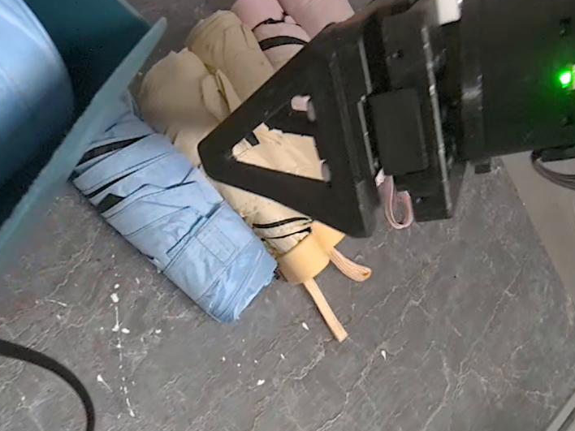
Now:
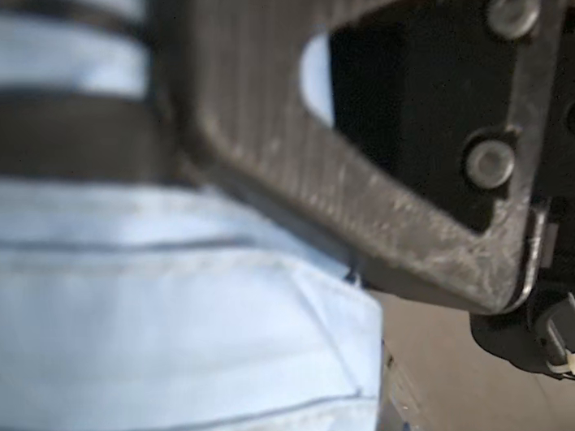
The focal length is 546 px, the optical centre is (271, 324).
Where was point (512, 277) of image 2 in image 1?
moved
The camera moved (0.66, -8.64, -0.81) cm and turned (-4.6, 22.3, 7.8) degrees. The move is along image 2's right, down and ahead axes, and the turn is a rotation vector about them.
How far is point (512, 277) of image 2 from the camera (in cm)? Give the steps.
In image 1: it moved, so can't triangulate
Depth by eye ~ 9.6 cm
